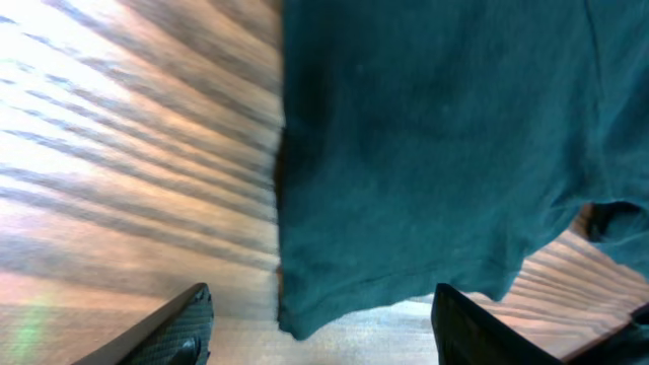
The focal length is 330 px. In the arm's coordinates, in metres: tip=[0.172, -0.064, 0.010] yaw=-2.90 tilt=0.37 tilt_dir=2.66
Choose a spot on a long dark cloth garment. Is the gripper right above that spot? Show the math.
Long dark cloth garment: pixel (467, 101)
Spot straight below the gripper: (302, 235)
Gap right in the image ≈ 0.052 m
Gap up in the image ≈ 0.044 m
Image right, in the arm's axes = (cos(yaw), sin(yaw)) = (cos(-2.90), sin(-2.90)) = (-0.971, -0.239)
Image up, in the arm's axes = (-sin(yaw), cos(yaw)) = (0.239, -0.971)
Move = gap right * image right + gap up * image up = 0.052 * (-0.971, -0.239) + 0.044 * (0.239, -0.971) = (-0.040, -0.055) m
New position = tip + move = (0.172, -0.064) + (-0.040, -0.055) = (0.132, -0.119) m
Length of the move = sqrt((-0.040)^2 + (-0.055)^2) = 0.068 m
Lined up (within 0.02 m)? 0.068 >= 0.02, so no
